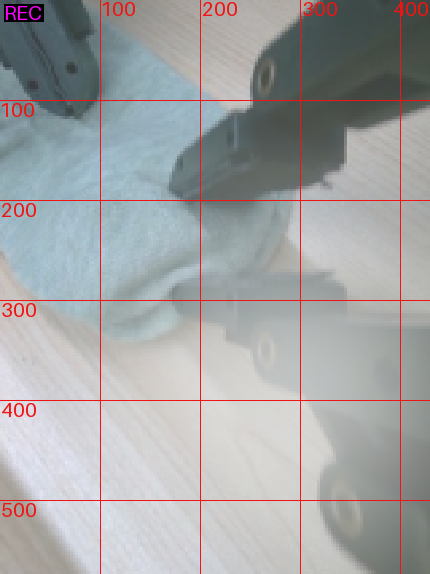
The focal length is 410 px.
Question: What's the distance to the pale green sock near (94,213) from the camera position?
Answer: about 3.7 in

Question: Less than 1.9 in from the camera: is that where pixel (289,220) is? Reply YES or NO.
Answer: NO

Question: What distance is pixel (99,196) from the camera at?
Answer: about 3.7 in

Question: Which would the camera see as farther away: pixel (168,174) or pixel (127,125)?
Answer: pixel (127,125)

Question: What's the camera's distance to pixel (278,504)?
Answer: about 3.8 in

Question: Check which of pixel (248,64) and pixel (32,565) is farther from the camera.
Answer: pixel (248,64)

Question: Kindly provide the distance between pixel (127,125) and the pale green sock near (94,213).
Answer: about 2.0 in

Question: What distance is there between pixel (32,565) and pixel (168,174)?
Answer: about 4.0 in

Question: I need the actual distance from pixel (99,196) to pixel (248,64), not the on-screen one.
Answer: about 3.0 in

